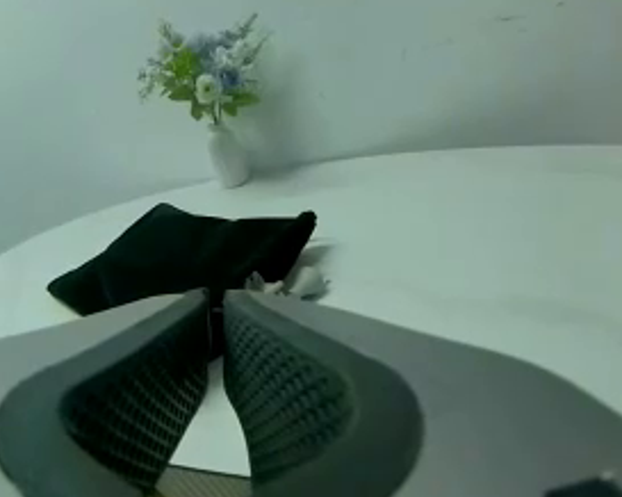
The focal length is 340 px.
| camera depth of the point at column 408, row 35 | 20.8 in |
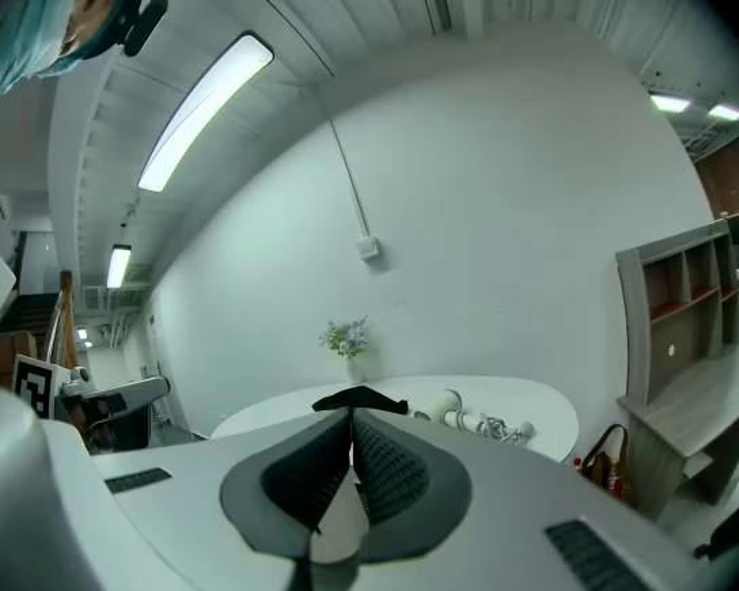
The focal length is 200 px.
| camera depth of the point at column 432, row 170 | 32.8 in |
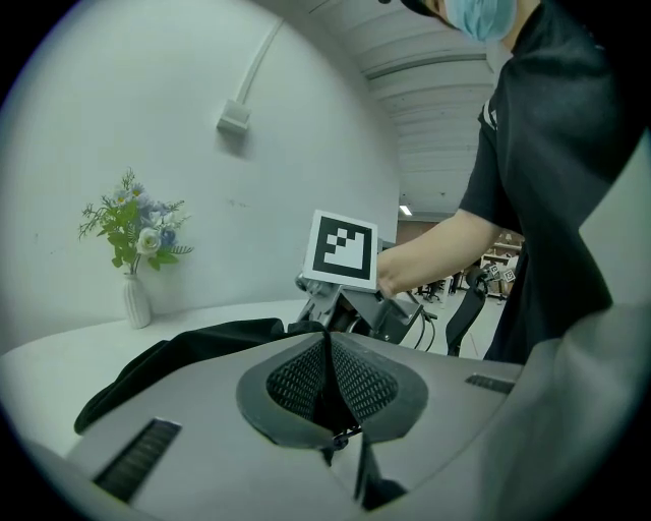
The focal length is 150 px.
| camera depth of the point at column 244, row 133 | 15.4 in |
